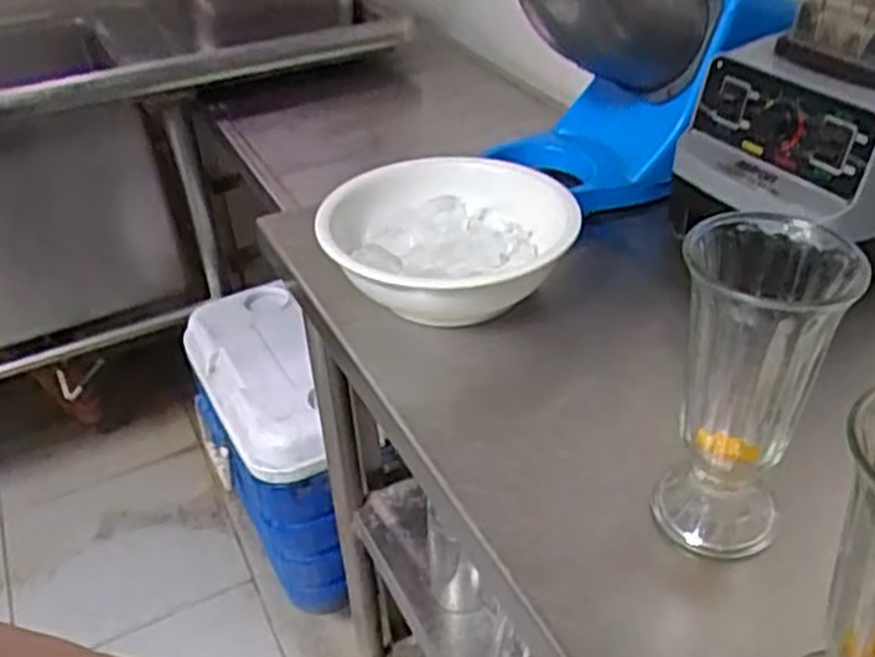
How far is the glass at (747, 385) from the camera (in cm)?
47.8
